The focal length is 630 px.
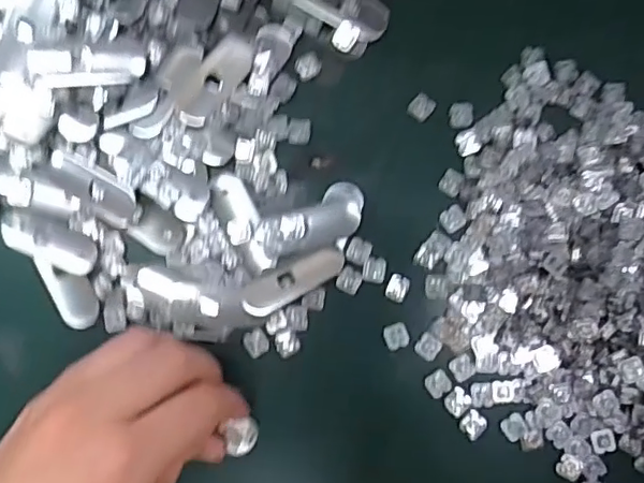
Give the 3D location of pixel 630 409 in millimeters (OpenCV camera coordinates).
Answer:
(135, 74, 276)

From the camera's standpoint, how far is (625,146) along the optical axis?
0.956 feet

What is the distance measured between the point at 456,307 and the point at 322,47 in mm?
139

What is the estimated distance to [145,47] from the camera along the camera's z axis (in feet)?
0.99

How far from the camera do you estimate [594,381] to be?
28.0cm

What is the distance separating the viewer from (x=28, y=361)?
0.964ft

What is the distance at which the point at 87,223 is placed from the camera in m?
0.30

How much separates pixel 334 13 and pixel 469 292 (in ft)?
0.48

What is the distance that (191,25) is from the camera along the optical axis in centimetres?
30.2

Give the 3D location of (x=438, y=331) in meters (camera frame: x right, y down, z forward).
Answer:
(0.053, 0.041, 0.289)

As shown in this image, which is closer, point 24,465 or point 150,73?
point 24,465

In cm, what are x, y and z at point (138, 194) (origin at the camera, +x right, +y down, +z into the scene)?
(-8.5, -2.2, 29.4)

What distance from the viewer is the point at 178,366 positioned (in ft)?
0.81

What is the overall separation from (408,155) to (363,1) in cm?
7.6

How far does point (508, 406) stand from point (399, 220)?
9.8 centimetres

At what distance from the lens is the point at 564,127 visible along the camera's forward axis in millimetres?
295

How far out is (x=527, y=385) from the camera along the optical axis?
286 mm

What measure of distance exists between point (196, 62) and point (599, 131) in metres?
0.19

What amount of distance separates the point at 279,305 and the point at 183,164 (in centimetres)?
8.1

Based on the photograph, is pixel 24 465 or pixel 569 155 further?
pixel 569 155
